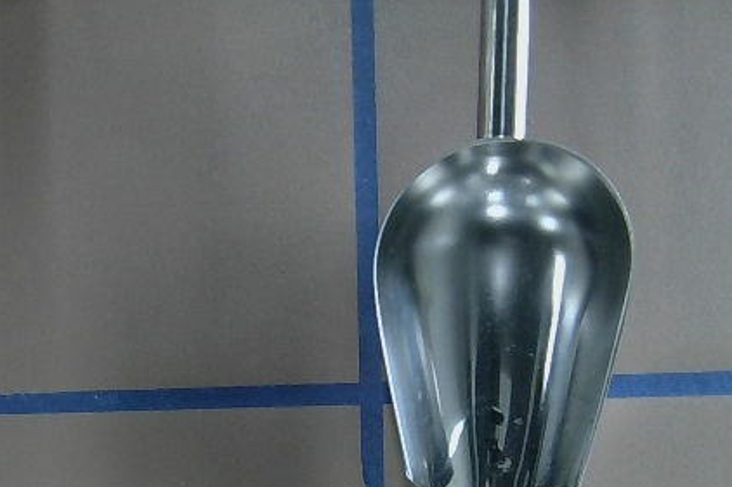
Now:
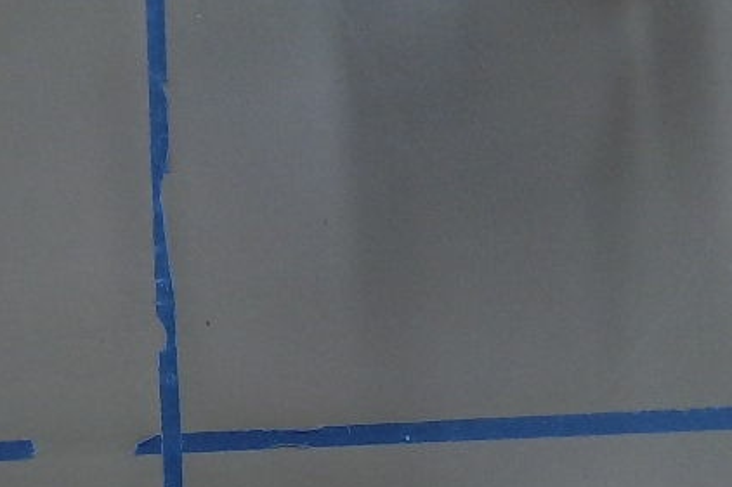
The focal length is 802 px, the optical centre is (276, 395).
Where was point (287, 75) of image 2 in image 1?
out of view
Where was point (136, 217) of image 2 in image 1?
out of view
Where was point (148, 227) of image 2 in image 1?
out of view
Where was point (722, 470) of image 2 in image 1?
[38, 450]
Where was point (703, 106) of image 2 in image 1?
[35, 115]
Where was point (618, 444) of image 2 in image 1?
out of view
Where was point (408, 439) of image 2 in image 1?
out of view
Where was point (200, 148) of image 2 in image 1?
out of view
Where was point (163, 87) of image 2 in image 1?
out of view
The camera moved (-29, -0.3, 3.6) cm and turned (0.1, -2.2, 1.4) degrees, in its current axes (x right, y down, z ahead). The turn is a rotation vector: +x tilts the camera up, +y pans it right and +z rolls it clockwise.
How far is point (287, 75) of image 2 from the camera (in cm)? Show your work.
Same point in image 1: out of view, so can't triangulate
Depth ≈ 38.3 cm
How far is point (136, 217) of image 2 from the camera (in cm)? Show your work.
Same point in image 1: out of view, so can't triangulate
Depth ≈ 39.6 cm
